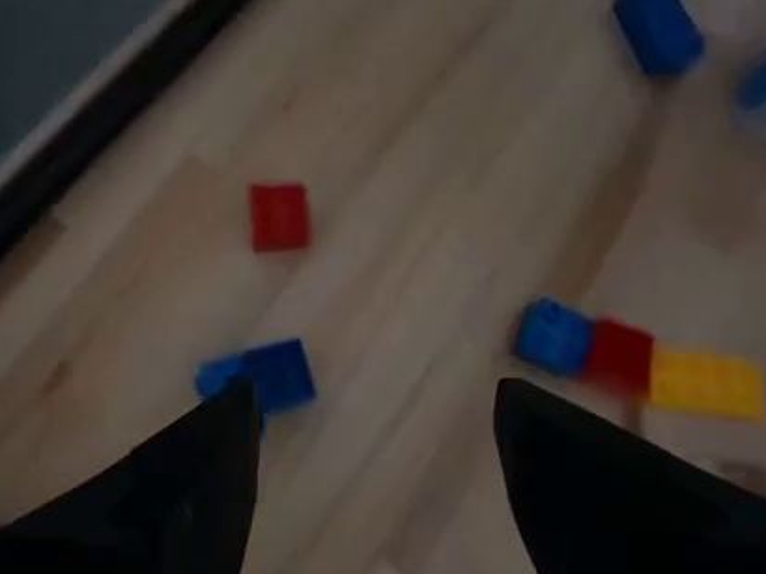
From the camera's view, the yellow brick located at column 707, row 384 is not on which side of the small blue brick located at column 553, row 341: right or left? left
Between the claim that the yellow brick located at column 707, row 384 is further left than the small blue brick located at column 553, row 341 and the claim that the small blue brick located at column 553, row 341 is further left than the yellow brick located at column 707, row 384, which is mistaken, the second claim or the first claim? the first claim
